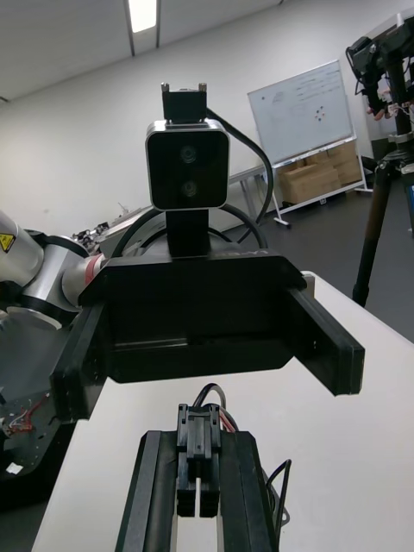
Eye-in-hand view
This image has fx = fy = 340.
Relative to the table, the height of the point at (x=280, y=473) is zero inches.
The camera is seventeen inches above the table.
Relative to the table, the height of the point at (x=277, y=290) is fourteen inches.
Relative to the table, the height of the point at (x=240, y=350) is thirteen inches.
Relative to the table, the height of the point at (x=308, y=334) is fourteen inches.
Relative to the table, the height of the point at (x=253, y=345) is thirteen inches.
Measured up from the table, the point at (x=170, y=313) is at fourteen inches.
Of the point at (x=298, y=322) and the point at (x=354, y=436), the point at (x=354, y=436) is lower.
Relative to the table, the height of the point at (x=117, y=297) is fifteen inches.
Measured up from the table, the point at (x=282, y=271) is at fourteen inches.
